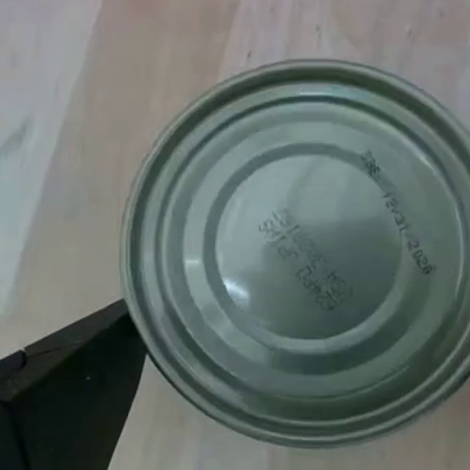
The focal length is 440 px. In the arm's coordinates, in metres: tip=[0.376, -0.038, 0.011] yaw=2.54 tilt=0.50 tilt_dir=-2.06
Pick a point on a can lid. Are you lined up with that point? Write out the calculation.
Can lid: pixel (315, 252)
Going straight down, the gripper lands at: (303, 306)
Offset right in the image ≈ 0.002 m
Offset up in the image ≈ 0.011 m
Image right, in the arm's axes = (cos(yaw), sin(yaw)) = (cos(2.54), sin(2.54)) = (-0.824, 0.566)
Image up, in the arm's axes = (-sin(yaw), cos(yaw)) = (-0.566, -0.824)
Move = offset right · image right + offset up · image up = 0.002 · (-0.824, 0.566) + 0.011 · (-0.566, -0.824) = (-0.008, -0.008) m
Goal = tip + move = (0.376, -0.038) + (-0.008, -0.008) = (0.368, -0.046) m
Length of the move = √((-0.008)² + (-0.008)²) = 0.011 m
Lined up (within 0.02 m)? 0.011 < 0.02, so yes
